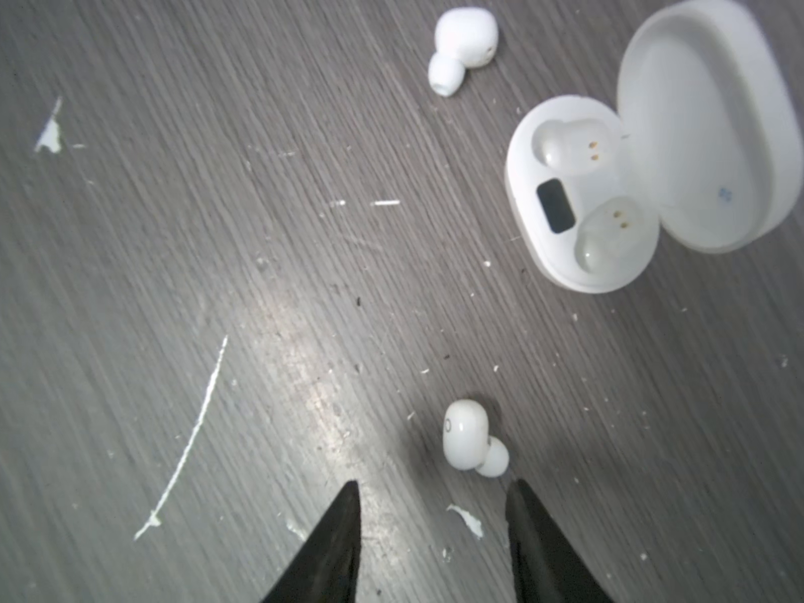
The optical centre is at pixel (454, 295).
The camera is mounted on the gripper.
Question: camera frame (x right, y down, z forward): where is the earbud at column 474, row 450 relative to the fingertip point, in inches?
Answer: (0.6, -0.1, 0.9)

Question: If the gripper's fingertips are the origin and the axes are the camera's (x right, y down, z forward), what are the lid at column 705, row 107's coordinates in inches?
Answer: (2.6, -3.7, -0.5)

